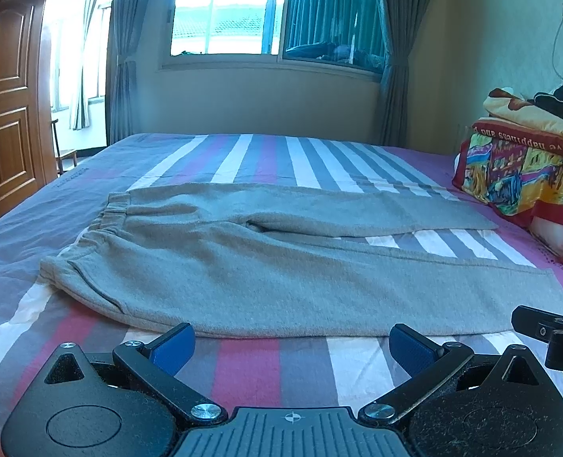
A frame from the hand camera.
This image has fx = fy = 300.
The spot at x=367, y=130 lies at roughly 2.056 m from the camera.
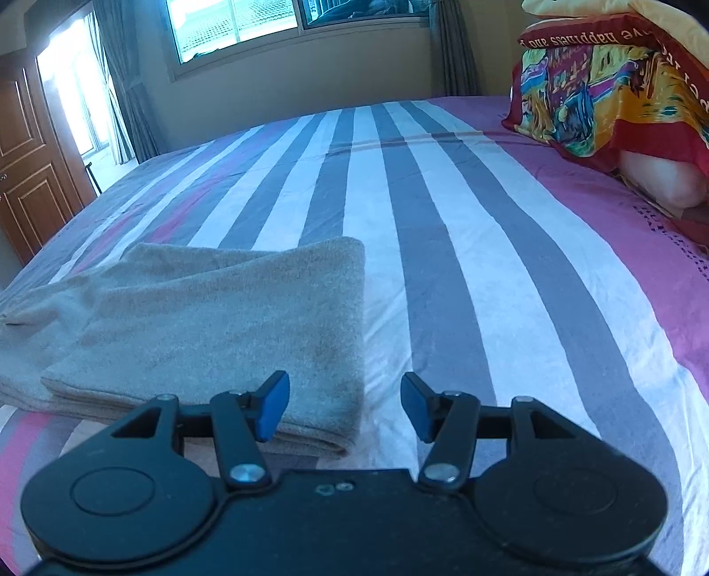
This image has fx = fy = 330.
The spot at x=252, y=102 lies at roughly 1.624 m from the camera.
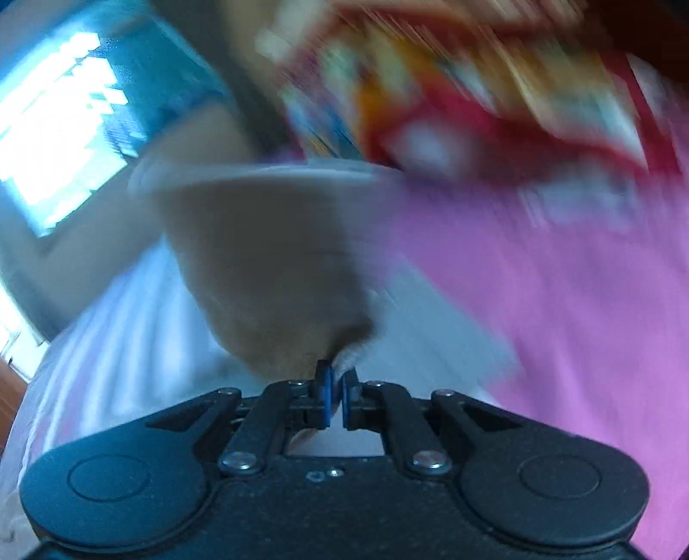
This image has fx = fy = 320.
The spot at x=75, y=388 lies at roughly 0.517 m from the camera.
